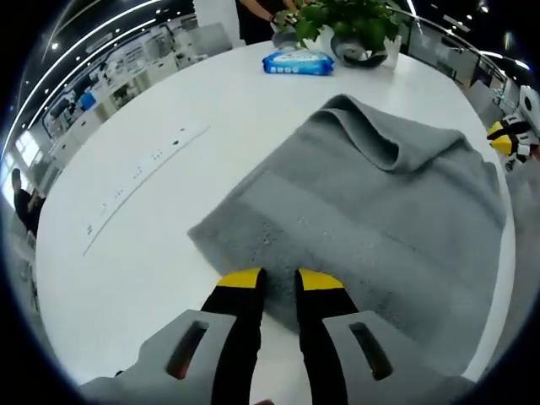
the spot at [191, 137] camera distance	9 inches
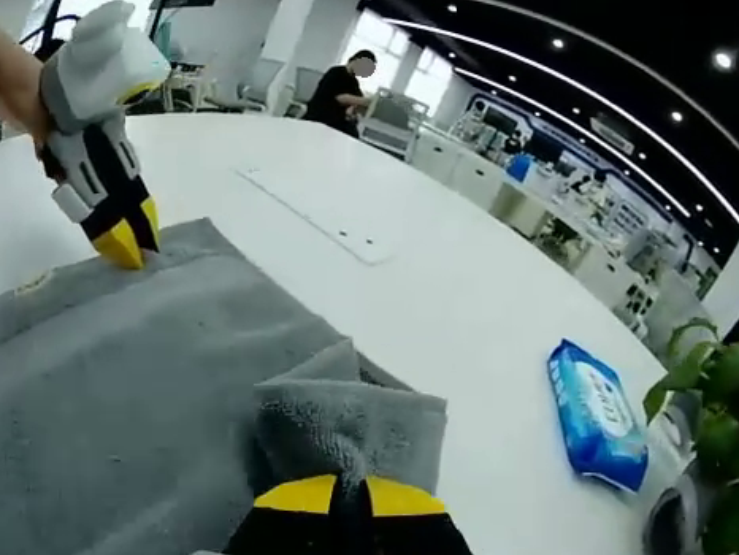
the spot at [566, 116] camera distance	189 inches
